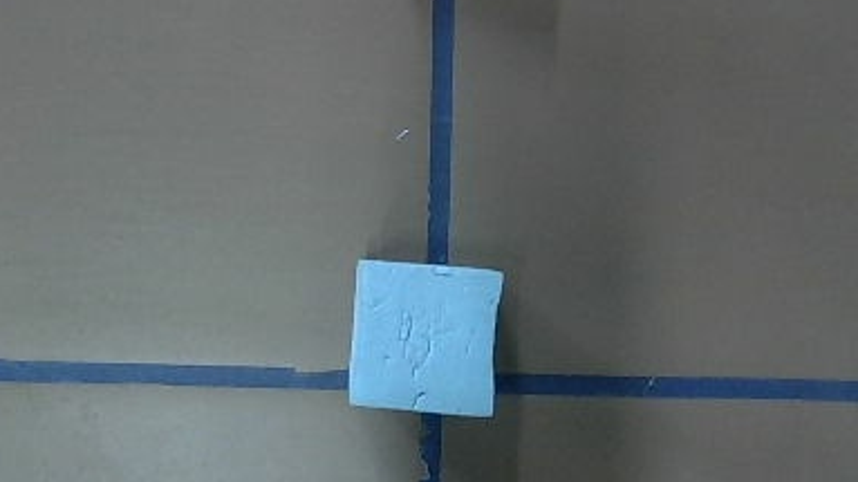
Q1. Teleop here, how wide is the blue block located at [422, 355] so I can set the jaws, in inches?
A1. The estimated width of the blue block located at [422, 355] is 2in.

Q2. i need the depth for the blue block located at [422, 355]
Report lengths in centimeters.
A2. From where the picture was taken, the blue block located at [422, 355] is about 42cm away.

